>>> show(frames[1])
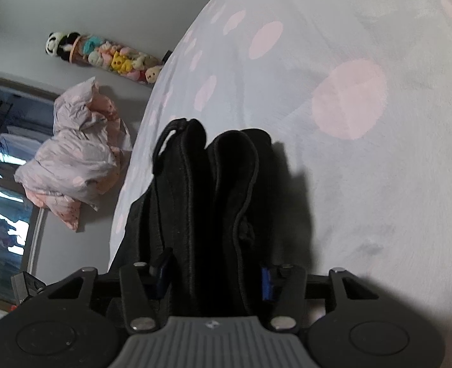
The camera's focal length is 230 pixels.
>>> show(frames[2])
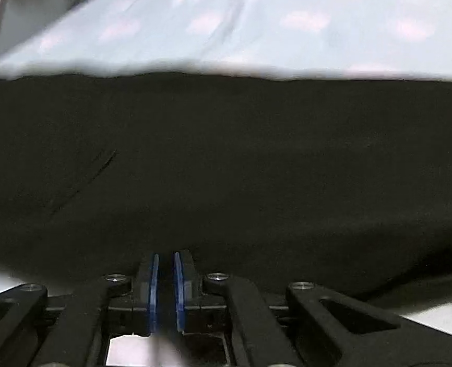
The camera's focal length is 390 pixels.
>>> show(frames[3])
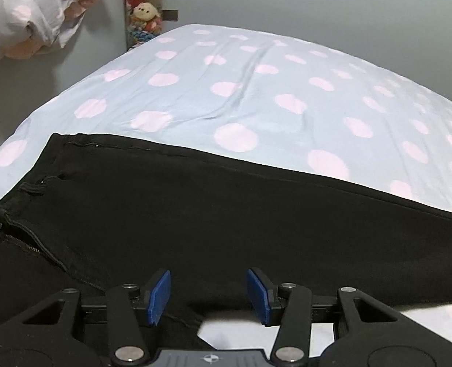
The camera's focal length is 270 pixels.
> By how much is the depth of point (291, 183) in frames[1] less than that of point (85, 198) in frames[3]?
0.111 m
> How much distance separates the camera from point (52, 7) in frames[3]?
0.787 m
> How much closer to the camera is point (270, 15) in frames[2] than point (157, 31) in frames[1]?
1.000 m
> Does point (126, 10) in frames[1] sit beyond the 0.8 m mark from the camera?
yes
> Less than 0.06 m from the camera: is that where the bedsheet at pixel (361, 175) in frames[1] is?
no
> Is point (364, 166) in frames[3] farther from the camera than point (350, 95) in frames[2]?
yes
